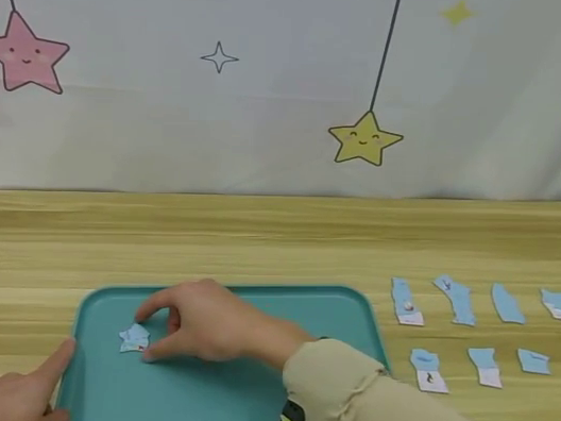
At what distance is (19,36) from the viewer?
540mm

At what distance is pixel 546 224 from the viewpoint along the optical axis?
27.84 inches

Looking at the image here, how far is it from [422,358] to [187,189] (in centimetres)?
37.0

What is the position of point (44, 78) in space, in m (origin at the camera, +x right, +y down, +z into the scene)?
(-0.269, -0.167, 0.569)

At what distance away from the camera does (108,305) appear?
52.5cm

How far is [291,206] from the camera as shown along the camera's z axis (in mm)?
690

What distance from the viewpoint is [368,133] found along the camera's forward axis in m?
0.655

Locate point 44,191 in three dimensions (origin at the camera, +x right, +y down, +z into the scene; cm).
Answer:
(-31.8, -2.8, 67.2)

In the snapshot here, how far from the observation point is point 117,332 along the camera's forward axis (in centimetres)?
50.5

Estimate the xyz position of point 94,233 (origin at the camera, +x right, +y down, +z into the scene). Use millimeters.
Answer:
(-227, 30, 612)

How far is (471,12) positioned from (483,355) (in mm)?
379

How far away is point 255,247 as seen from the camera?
61.7cm

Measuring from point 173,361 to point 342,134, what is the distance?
361 millimetres

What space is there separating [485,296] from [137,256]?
39.2 cm

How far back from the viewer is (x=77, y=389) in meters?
0.455

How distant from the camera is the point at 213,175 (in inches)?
27.05

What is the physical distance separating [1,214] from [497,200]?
0.655 meters
